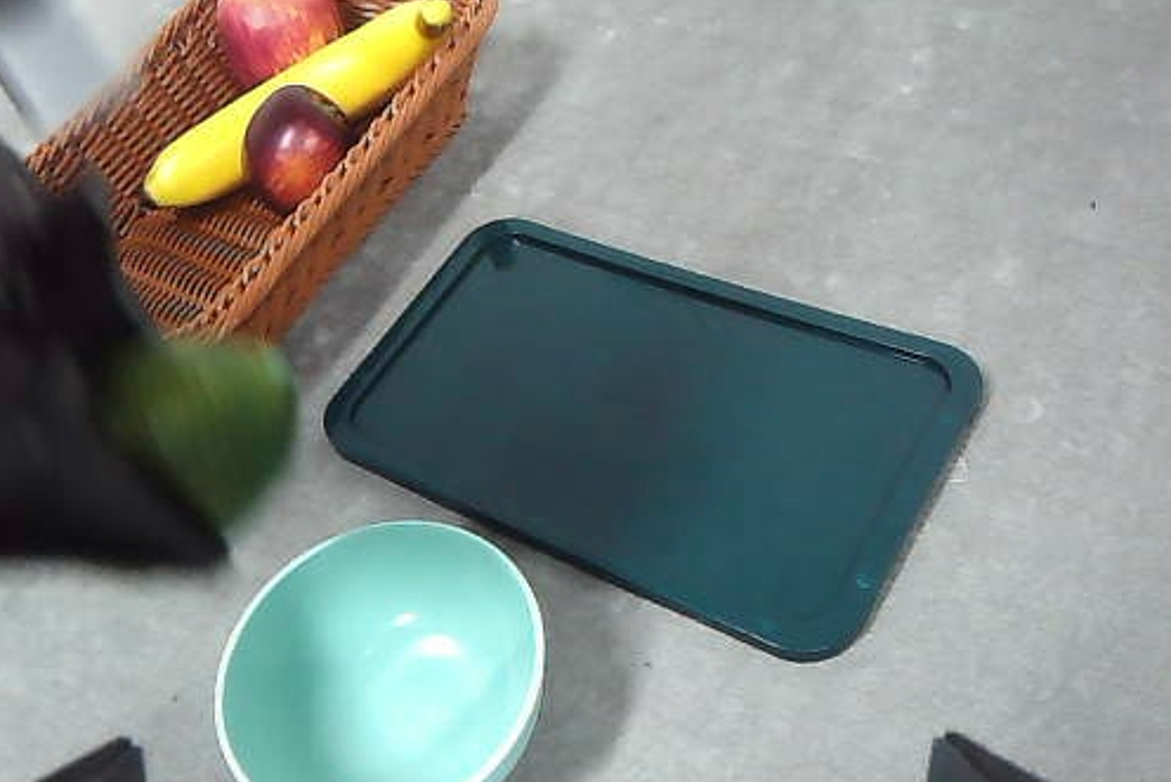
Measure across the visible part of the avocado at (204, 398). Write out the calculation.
Real size ≈ 5.3 cm
Edges: (149, 345), (282, 472)
Size in the image = √((282 - 149)² + (472 - 345)²) = 184 px
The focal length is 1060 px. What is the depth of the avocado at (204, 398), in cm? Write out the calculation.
Depth = focal length · real size / size in the image = 1060 · 5.3 / 184 = 30.5 cm
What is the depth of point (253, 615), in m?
0.394
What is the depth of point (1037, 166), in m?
0.515
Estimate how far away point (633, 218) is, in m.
0.549
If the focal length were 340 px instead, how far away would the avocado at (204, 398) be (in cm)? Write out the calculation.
Depth = focal length · real size / size in the image = 340 · 5.3 / 184 = 9.8 cm
